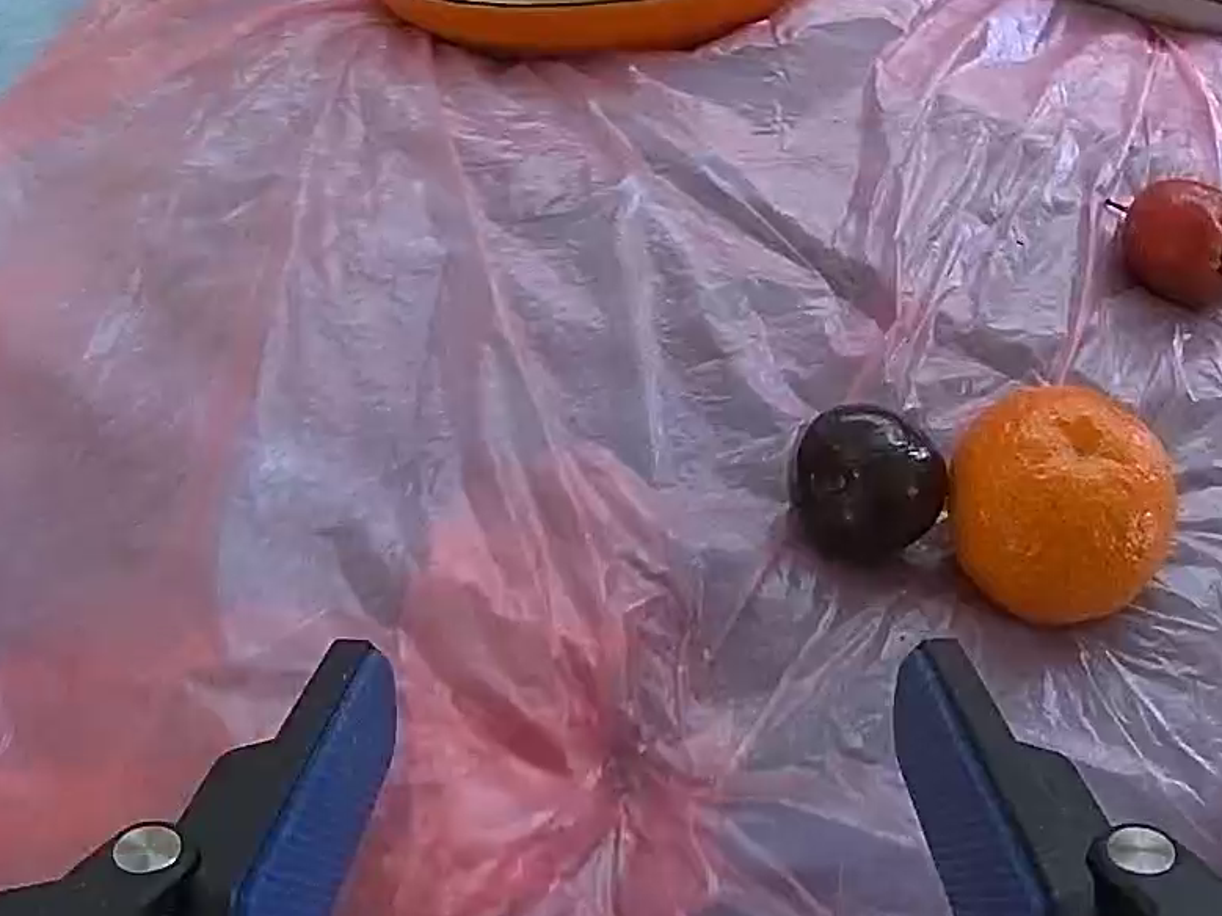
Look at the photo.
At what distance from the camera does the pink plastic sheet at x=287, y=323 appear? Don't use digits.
twenty centimetres
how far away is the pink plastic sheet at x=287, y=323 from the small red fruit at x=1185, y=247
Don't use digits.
twenty-one centimetres
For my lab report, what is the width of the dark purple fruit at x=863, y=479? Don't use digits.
three centimetres
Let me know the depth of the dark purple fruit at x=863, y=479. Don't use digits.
seventeen centimetres
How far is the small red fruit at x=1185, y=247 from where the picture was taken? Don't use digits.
twenty centimetres
